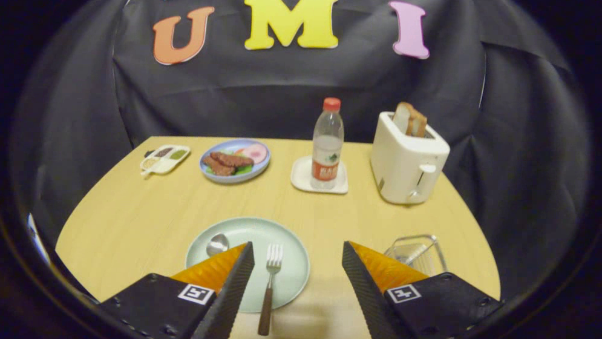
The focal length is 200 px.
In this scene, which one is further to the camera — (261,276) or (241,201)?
(241,201)

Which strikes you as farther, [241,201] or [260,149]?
[260,149]

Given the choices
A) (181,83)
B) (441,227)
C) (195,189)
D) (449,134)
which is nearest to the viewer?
(441,227)

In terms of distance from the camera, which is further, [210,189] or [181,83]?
[181,83]

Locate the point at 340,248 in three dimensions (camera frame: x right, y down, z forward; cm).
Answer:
(7.1, 16.3, 31.9)

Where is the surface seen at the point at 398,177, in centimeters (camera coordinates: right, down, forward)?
(20.3, 2.2, 37.2)

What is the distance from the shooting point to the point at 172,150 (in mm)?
581

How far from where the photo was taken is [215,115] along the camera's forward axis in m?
0.728

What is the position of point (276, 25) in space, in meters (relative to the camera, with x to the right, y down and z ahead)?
(-0.086, -0.582, 0.502)

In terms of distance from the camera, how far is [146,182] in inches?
17.46

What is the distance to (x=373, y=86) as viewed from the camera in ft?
2.046

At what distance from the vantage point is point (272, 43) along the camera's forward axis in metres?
0.547

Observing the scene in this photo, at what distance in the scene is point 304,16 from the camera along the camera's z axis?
476 millimetres

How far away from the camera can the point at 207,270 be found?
0.298ft

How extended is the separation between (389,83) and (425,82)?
0.168 meters

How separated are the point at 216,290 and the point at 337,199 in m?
0.383

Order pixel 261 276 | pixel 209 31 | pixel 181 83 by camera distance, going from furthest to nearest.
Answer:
pixel 181 83
pixel 209 31
pixel 261 276

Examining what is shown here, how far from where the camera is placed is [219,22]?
1.571 feet

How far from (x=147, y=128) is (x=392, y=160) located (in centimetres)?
110.4

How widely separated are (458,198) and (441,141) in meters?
0.227

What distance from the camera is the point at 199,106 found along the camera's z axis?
0.704m

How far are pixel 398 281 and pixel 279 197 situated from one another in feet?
1.222

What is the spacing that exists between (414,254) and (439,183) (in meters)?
0.297
